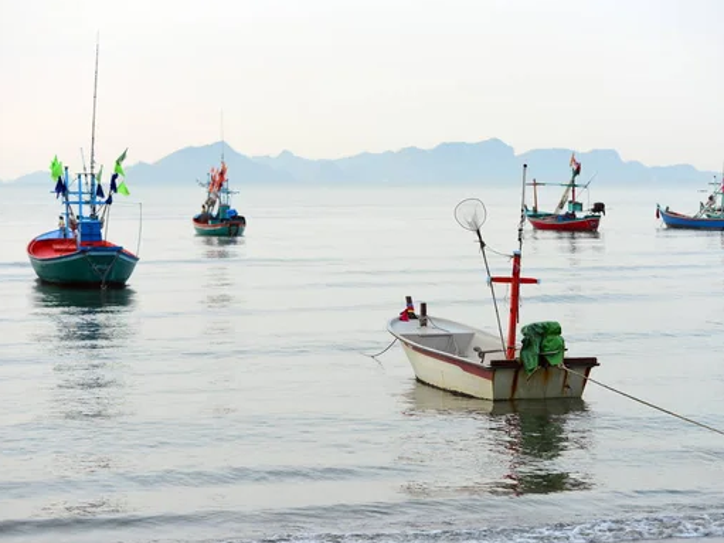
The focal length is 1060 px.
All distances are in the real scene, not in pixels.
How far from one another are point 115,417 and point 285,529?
26.1 ft

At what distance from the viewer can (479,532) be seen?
1401cm

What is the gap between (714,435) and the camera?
1963 cm

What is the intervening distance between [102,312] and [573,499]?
26.6 metres

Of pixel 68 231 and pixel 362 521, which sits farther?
pixel 68 231

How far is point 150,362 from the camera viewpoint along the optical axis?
28001 mm

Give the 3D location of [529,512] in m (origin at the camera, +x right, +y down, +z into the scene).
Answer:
(2.35, 3.39, 14.92)

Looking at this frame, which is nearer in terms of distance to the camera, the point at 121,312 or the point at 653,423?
the point at 653,423

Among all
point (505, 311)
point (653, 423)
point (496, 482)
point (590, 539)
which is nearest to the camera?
point (590, 539)

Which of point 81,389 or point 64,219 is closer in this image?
point 81,389

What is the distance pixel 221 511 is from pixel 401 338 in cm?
935

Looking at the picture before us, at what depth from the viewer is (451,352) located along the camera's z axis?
24.1 metres

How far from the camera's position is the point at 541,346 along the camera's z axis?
20.3 metres

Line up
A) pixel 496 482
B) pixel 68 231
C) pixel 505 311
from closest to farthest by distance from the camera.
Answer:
pixel 496 482 → pixel 505 311 → pixel 68 231

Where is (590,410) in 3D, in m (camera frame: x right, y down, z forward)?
(4.64, 2.82, 21.58)

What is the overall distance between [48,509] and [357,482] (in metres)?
4.62

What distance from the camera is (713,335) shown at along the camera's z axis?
32.8m

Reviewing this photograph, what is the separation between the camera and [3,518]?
14729 mm

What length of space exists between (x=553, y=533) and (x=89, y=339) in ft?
70.5

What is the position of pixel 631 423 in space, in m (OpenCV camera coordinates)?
(5.24, 2.95, 20.64)

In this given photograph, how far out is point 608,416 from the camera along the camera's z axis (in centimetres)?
2119

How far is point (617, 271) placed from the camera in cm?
5660

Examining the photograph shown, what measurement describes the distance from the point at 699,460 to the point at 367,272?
126 ft
